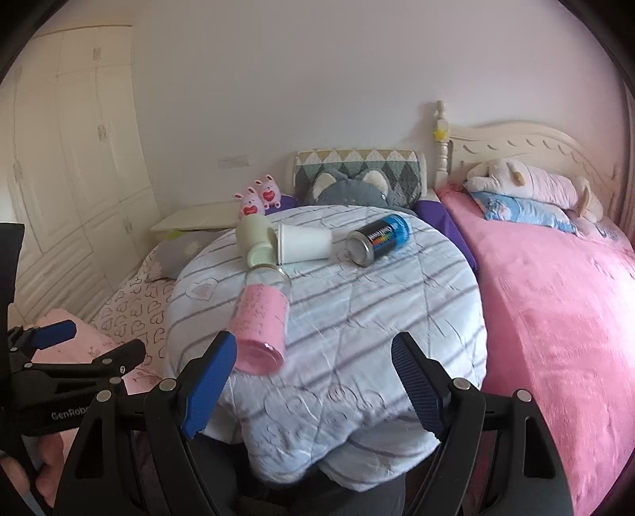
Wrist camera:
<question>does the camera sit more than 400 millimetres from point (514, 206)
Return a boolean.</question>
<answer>True</answer>
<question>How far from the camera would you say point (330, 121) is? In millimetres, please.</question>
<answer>1203 millimetres</answer>
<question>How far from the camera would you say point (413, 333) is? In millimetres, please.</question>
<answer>274 millimetres</answer>
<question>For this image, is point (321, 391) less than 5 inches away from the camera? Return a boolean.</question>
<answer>False</answer>
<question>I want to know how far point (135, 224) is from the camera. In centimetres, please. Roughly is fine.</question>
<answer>168 centimetres</answer>
